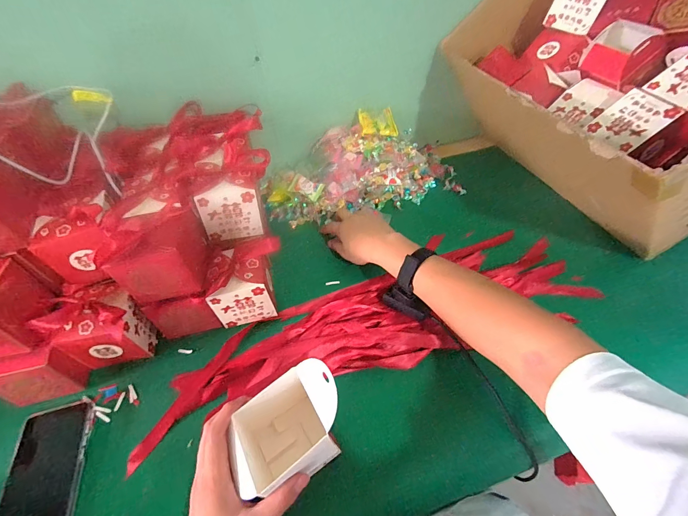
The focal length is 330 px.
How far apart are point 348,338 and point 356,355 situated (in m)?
0.025

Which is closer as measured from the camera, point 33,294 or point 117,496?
point 33,294

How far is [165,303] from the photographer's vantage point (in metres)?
0.447

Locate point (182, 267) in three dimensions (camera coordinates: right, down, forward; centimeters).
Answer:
(-20.7, 1.2, 42.7)

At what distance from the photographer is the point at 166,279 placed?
42.8 cm

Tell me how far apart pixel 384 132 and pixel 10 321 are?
64.9 cm

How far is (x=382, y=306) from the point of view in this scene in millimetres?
489

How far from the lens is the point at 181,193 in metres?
0.442

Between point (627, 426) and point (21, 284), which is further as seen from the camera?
point (21, 284)

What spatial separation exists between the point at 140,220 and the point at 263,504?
1.148 feet

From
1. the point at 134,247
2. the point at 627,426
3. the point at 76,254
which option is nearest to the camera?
the point at 627,426

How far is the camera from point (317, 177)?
2.226ft

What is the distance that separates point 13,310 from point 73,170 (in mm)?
229

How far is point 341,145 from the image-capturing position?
682mm

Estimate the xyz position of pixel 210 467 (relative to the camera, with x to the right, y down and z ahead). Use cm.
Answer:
(-12.9, 20.3, 32.1)

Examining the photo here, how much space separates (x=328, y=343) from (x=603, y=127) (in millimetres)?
550

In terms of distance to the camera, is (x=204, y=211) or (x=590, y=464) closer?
(x=590, y=464)

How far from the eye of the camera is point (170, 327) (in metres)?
0.477

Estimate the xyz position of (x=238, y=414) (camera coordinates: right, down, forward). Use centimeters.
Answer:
(-10.9, 16.1, 34.1)

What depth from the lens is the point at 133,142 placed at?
21.13 inches

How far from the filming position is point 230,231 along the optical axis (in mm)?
503

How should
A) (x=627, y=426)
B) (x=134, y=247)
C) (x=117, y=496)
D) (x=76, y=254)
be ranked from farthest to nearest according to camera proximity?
(x=117, y=496)
(x=76, y=254)
(x=134, y=247)
(x=627, y=426)

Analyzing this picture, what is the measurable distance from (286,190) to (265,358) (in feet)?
1.192
